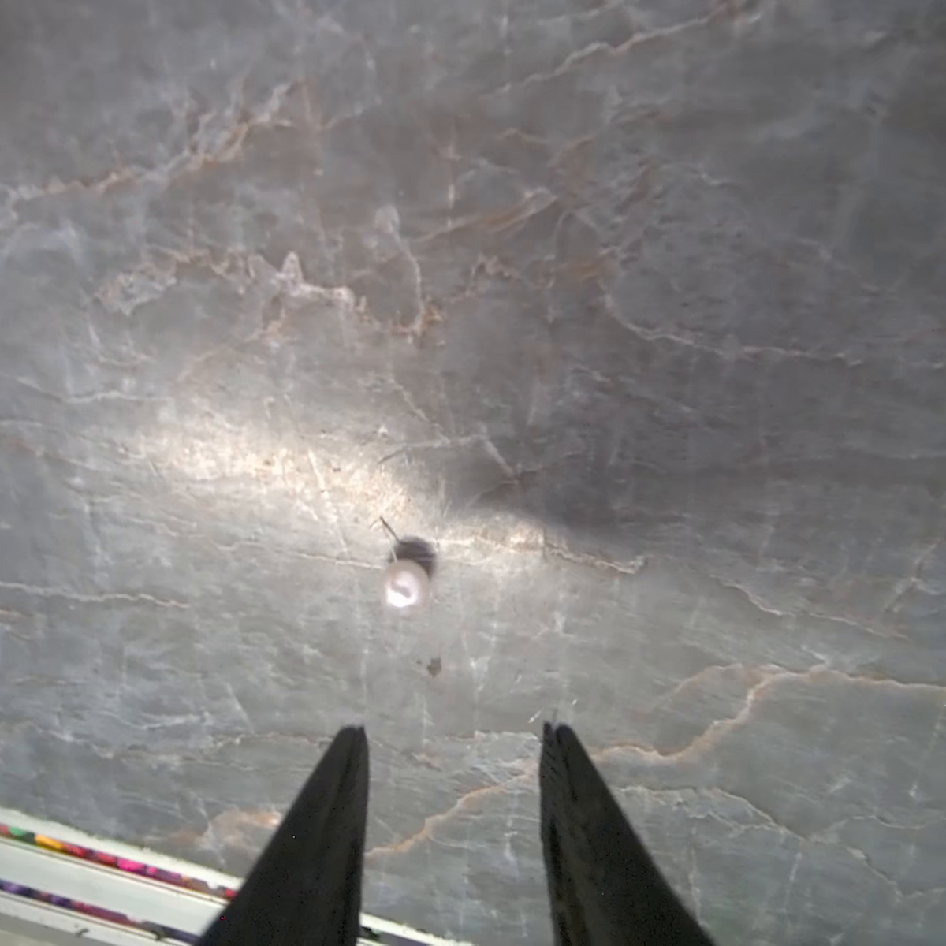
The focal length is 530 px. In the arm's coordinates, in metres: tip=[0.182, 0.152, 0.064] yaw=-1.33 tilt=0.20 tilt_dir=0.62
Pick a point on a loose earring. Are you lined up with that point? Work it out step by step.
Loose earring: pixel (408, 586)
Where the gripper would land: (466, 598)
Error right in the image ≈ -0.014 m
Error up in the image ≈ 0.009 m
Image right, in the arm's axes = (cos(yaw), sin(yaw)) = (cos(-1.33), sin(-1.33)) = (0.238, -0.971)
Image up, in the arm's axes = (-sin(yaw), cos(yaw)) = (0.971, 0.238)
Move = error right × image right + error up × image up = -0.014 × (0.238, -0.971) + 0.009 × (0.971, 0.238) = (0.005, 0.016) m
Goal = tip + move = (0.182, 0.152) + (0.005, 0.016) = (0.187, 0.168) m
Distance to move = √(0.005² + 0.016²) = 0.017 m
Lined up (within 0.02 m)? 0.017 < 0.02, so yes
